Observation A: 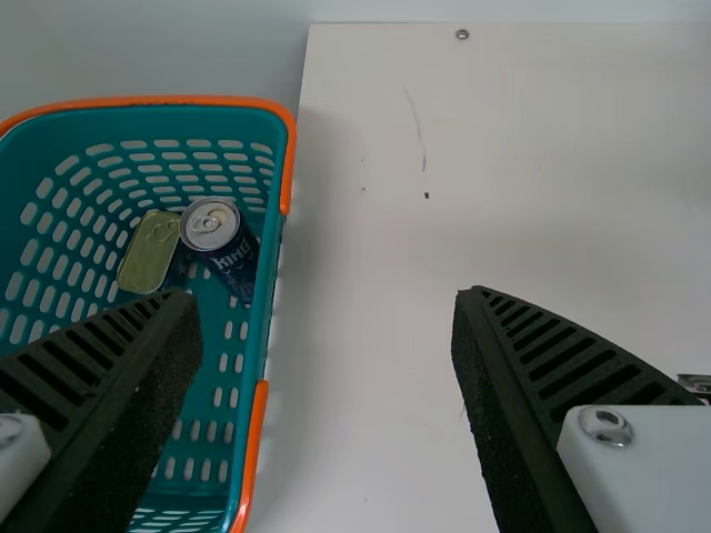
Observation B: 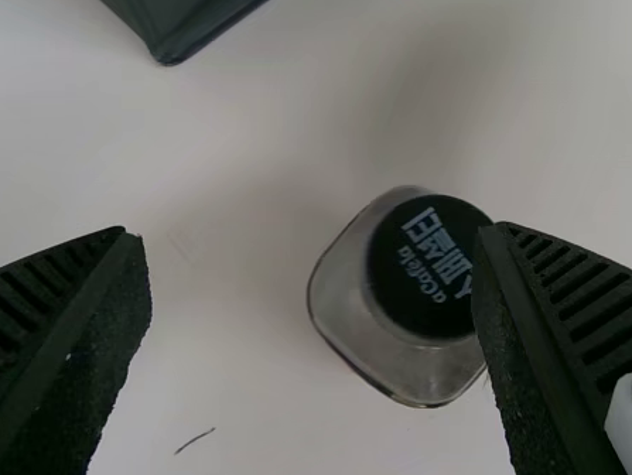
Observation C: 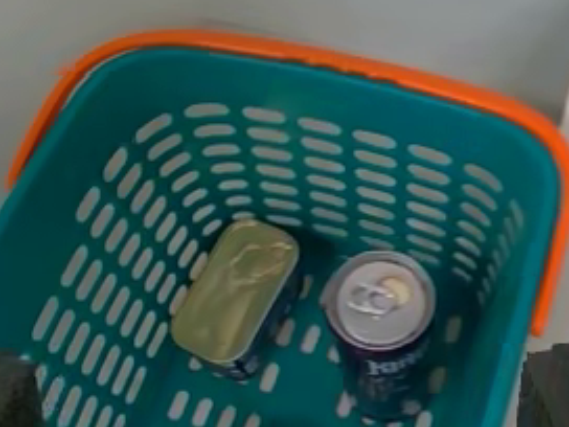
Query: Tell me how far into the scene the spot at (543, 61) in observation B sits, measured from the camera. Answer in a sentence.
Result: Measured from the camera, the spot at (543, 61) in observation B is 0.327m away.
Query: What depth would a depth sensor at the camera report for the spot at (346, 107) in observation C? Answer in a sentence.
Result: The camera sees the spot at (346, 107) in observation C at a depth of 0.464m.
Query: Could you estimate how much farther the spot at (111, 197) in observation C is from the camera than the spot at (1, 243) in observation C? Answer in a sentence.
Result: The depth of the spot at (111, 197) in observation C exceeds that of the spot at (1, 243) in observation C by 0.078m.
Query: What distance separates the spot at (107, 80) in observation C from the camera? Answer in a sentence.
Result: The camera depth at the spot at (107, 80) in observation C is 0.454m.
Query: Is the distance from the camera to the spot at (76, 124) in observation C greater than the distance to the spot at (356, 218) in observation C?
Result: no
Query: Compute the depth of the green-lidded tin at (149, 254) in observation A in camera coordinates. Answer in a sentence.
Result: The image puts the green-lidded tin at (149, 254) in observation A at a depth of 0.489m.
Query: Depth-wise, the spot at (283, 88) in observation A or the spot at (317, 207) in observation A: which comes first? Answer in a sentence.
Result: Between the spot at (283, 88) in observation A and the spot at (317, 207) in observation A, the lens is nearest to the spot at (317, 207) in observation A.
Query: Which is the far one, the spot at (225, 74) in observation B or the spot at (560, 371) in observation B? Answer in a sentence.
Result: Depth comparison of the spot at (225, 74) in observation B and the spot at (560, 371) in observation B: the farther is the spot at (225, 74) in observation B.
